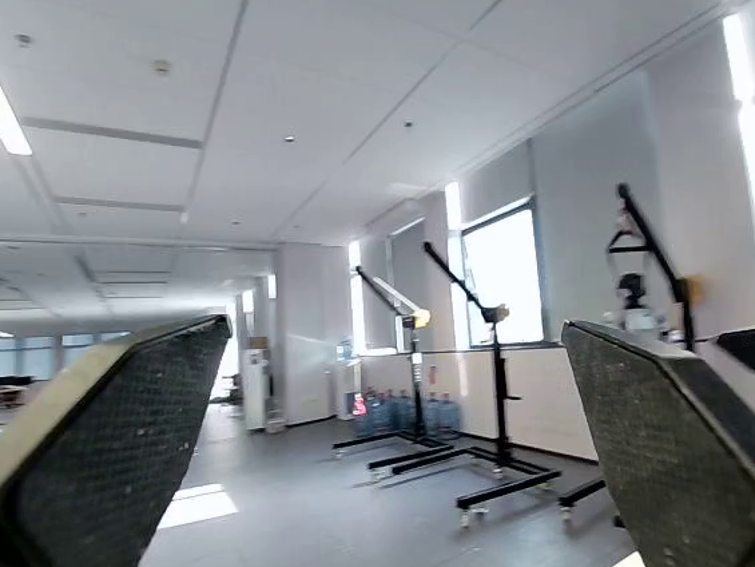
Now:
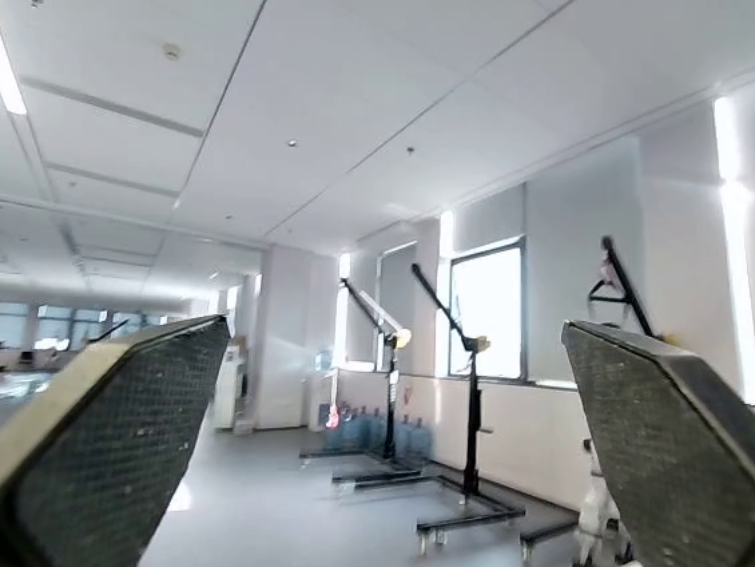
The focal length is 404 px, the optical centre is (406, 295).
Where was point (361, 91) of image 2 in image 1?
[346, 76]
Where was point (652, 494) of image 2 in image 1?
on the gripper
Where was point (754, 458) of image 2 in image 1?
on the gripper
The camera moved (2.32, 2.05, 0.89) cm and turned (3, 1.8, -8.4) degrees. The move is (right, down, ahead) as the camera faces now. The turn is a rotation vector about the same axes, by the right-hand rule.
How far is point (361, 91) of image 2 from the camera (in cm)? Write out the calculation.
In image 1: (346, 76)
Lens distortion: small
Corrected for the turn = (346, 76) rotated by (-3, -1.8, 8.4) degrees = (365, 95)
Parallax in x = 365 − 361 = 4 px, too small to triangulate
Depth ≈ 236.6 cm
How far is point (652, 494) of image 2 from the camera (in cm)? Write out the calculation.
In image 1: it moves with the camera, so can't triangulate
Depth ≈ 6.5 cm
